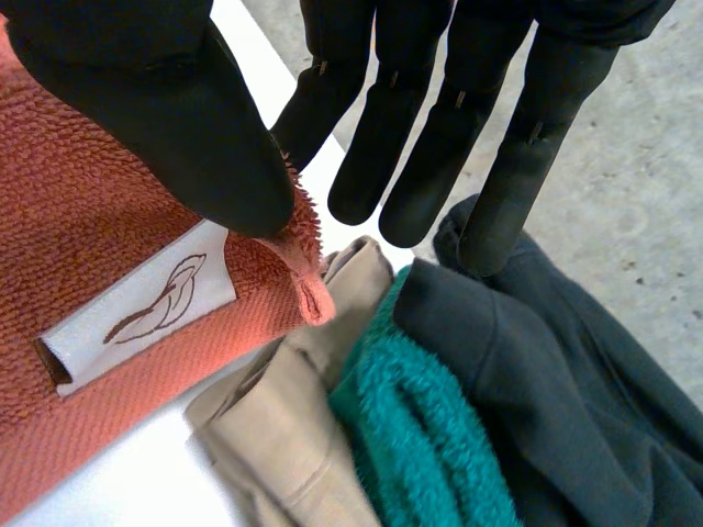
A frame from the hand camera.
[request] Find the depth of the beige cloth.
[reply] 14.7 cm.
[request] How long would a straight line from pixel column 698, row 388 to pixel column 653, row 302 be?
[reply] 13.2 cm.
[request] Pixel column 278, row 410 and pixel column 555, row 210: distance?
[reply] 46.0 cm.
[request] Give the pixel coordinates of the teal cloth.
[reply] column 428, row 440
